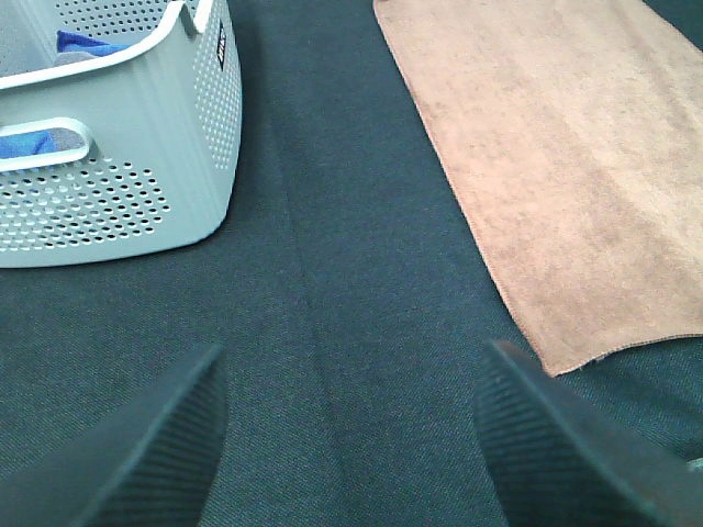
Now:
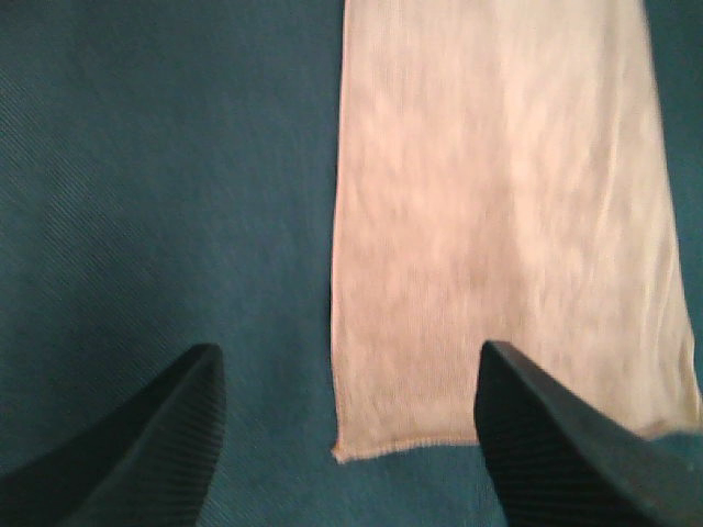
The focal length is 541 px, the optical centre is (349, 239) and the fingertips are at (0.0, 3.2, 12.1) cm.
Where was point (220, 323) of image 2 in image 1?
[428, 322]
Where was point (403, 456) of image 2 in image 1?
[603, 362]
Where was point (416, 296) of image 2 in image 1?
[564, 265]
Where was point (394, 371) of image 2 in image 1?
[571, 316]
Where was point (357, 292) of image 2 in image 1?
[514, 277]
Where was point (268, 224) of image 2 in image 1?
[433, 259]
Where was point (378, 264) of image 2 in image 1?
[521, 255]
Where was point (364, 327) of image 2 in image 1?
[531, 296]
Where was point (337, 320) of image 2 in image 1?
[507, 298]
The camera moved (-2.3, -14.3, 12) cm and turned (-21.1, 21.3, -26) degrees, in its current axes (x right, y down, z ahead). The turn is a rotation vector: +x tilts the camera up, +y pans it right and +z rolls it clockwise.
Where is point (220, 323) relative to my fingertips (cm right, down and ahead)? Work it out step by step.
Same point in image 1: (428, 322)
Lens distortion: small
Without the rotation = (428, 322) rotated by (21.1, -21.3, 26) degrees = (229, 105)
Parallax in y = 105 - 323 = -218 px
Pixels from centre = 105 - 239 = -134 px
Depth = (focal length × move down - pixels from centre × move ahead) / parallax = (541 × (-14.3) - (-134) × 12) / (-218) = (-7736.3 - (-1608)) / (-218) = -6128.3 / (-218) = 28.1 cm
Right of the camera = (x - centre x) × depth / focal length = (220 - 349) × 28.1 / 541 = -6.7 cm
Down from the camera = (y - centre y) × depth / focal length = (323 - 239) × 28.1 / 541 = 4.4 cm
From the fingertips = (right, down, depth) - fingertips = (-6.7, 4.4, 28.1) - (0.0, 3.2, 12.1) = (-6.7, 1.2, 16.0) cm
If I closed now, would that point be between the fingertips? no
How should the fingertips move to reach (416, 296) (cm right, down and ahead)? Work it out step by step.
Same point in image 1: (564, 265)
Lens distortion: small
Without the rotation = (564, 265) rotated by (21.1, -21.3, 26) degrees = (373, 115)
Parallax in y = 115 - 296 = -181 px
Pixels from centre = 115 - 239 = -124 px
Depth = (focal length × move down - pixels from centre × move ahead) / parallax = (541 × (-14.3) - (-124) × 12) / (-181) = (-7736.3 - (-1488)) / (-181) = -6248.3 / (-181) = 34.5 cm
Right of the camera = (x - centre x) × depth / focal length = (416 - 349) × 34.5 / 541 = 4.3 cm
Down from the camera = (y - centre y) × depth / focal length = (296 - 239) × 34.5 / 541 = 3.6 cm
From the fingertips = (right, down, depth) - fingertips = (4.3, 3.6, 34.5) - (0.0, 3.2, 12.1) = (4.3, 0.4, 22.4) cm
If I closed now, would that point be between the fingertips? no
